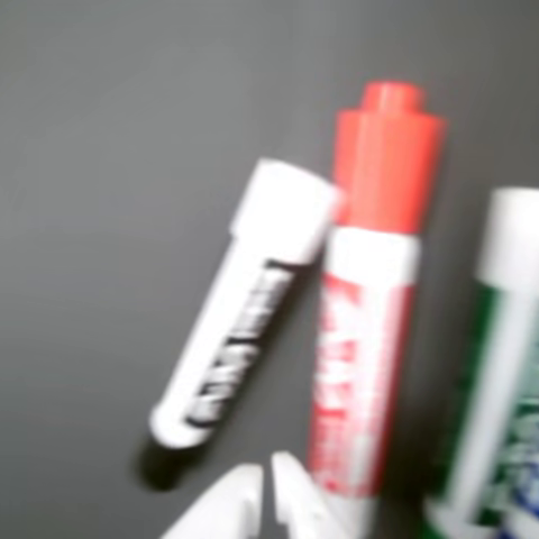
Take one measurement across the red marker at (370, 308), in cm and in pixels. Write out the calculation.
True size ≈ 2.1 cm
Edge pixels: (322, 300), (405, 314)
Size in the image = √((405 - 322)² + (314 - 300)²) = 84 px
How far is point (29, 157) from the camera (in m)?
0.140
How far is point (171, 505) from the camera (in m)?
0.175
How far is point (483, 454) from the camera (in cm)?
9.4
